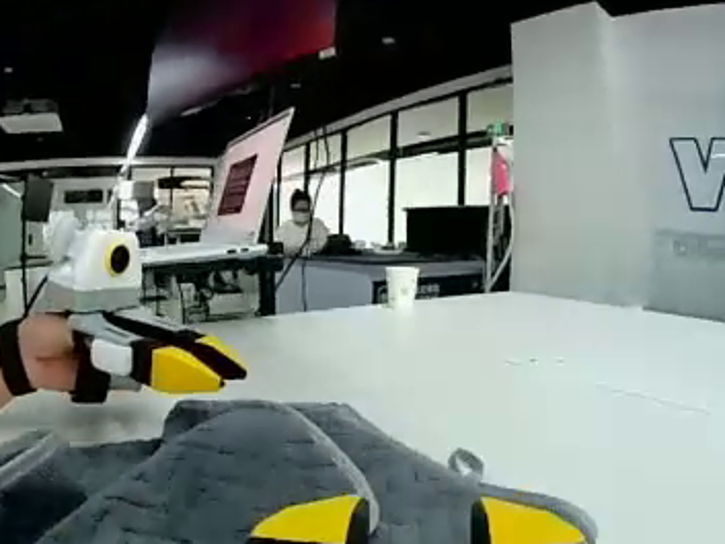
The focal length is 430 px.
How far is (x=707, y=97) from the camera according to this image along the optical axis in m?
1.81

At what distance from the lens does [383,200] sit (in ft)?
16.36

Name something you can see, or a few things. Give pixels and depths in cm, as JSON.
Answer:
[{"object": "towel", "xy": [116, 520], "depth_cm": 12.9}]

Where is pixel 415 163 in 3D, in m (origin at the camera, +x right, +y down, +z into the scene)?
(0.561, -1.182, 4.566)

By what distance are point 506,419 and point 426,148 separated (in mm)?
4385

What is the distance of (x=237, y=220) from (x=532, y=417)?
622mm

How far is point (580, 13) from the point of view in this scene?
2.24 metres

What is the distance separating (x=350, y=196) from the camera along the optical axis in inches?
216.36

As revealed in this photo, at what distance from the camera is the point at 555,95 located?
8.161ft

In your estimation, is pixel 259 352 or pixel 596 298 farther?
pixel 596 298

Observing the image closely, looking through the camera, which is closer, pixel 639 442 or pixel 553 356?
pixel 639 442

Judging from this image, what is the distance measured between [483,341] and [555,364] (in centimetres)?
13.6

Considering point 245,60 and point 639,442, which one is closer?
point 639,442

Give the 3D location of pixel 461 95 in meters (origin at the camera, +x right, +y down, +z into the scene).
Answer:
(0.945, -1.782, 4.004)

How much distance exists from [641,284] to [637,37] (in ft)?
5.38

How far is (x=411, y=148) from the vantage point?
460.1 centimetres

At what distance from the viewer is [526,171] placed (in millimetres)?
2697

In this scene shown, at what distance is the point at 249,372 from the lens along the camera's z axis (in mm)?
458
